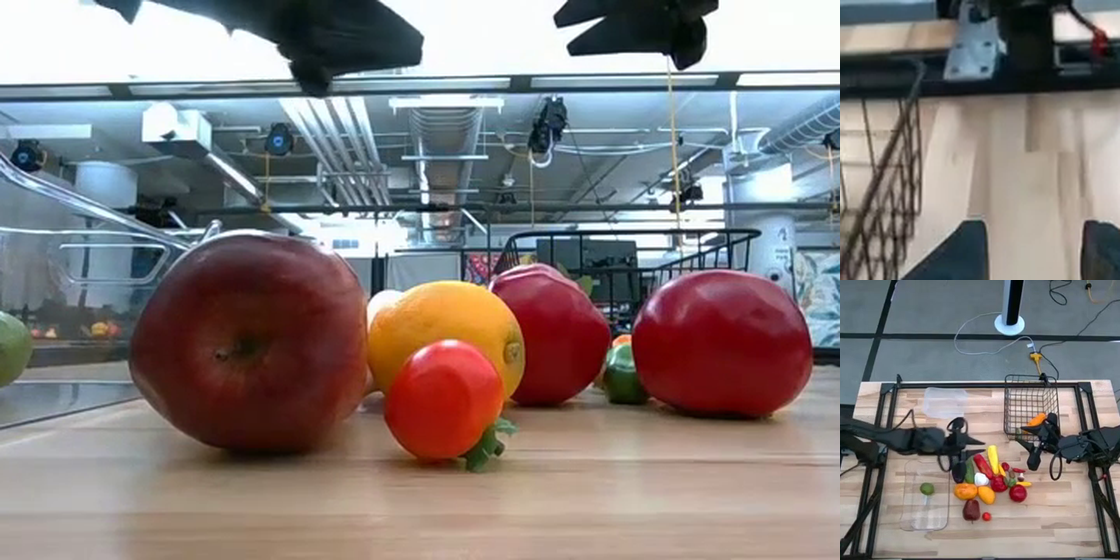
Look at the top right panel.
the surface at column 1048, row 241 range from camera - 16.8 inches
the surface at column 997, row 51 to the surface at column 1048, row 241 straight line - 9.9 inches
more distant: the surface at column 997, row 51 or the surface at column 886, row 210 - the surface at column 997, row 51
the surface at column 954, row 76 depth from viewpoint - 23.2 inches
the surface at column 866, row 172 distance to camera - 20.2 inches
the surface at column 920, row 214 distance to camera - 18.3 inches
the surface at column 1073, row 226 depth from viewpoint - 17.2 inches
